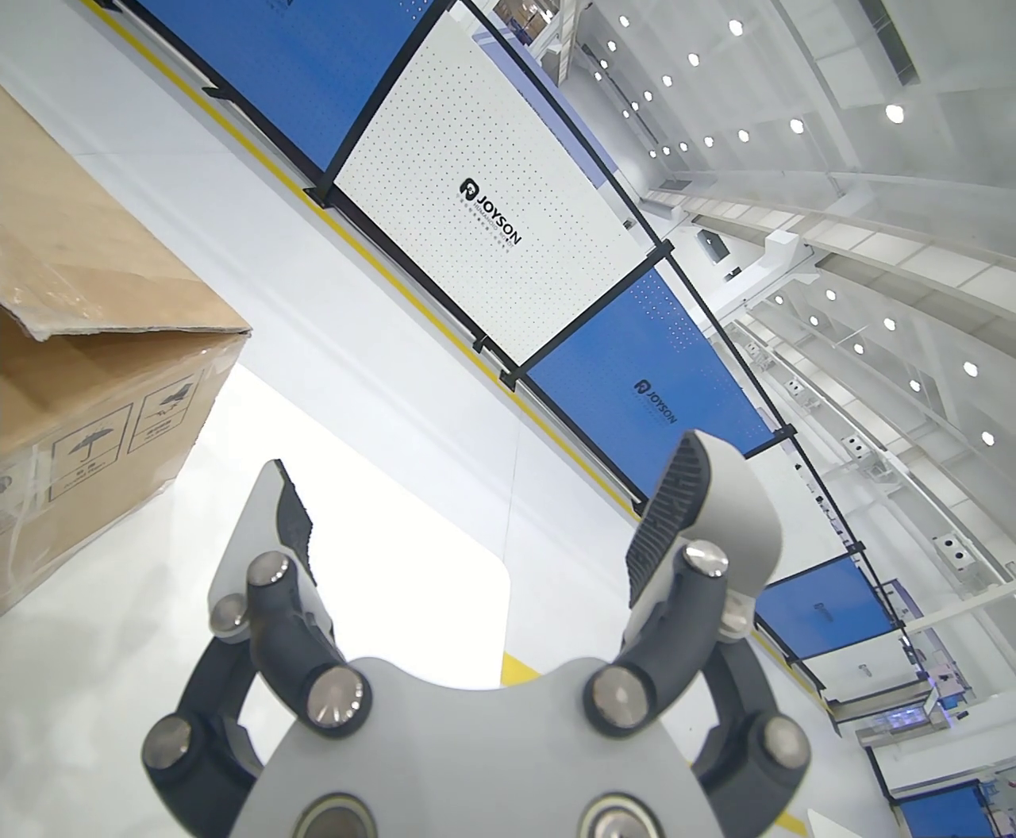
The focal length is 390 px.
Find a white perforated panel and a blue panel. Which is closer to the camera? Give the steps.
White perforated panel: at (493, 197), depth ~ 170.6 cm
Blue panel: at (659, 380), depth ~ 234.9 cm
Comparison: 170.6 < 234.9
Closer to the camera: white perforated panel
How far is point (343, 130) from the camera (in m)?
1.650
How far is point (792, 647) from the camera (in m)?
3.396
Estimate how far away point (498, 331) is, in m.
2.095
